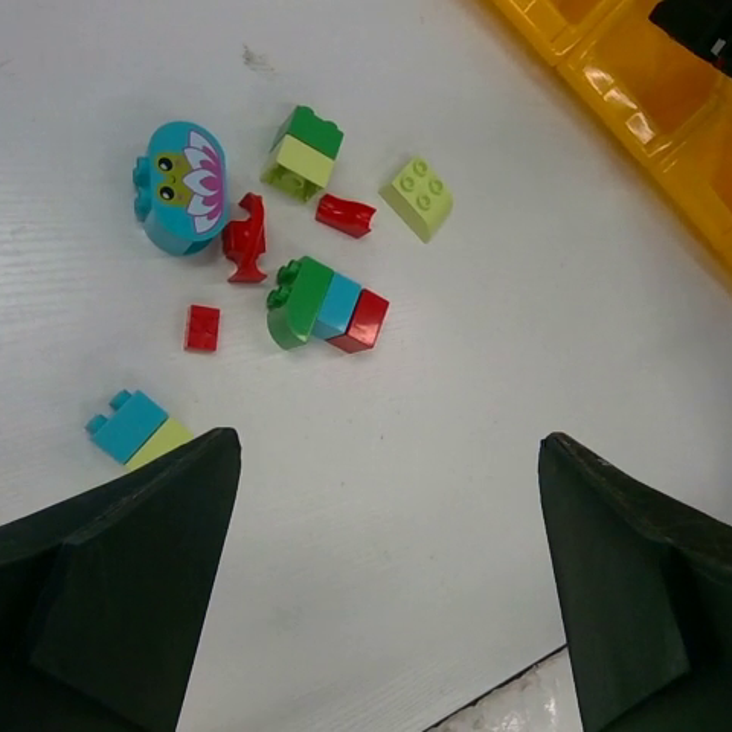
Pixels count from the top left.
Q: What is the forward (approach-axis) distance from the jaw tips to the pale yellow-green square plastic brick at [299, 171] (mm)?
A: About 220mm.
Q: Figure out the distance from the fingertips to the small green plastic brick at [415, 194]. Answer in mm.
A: About 277mm.
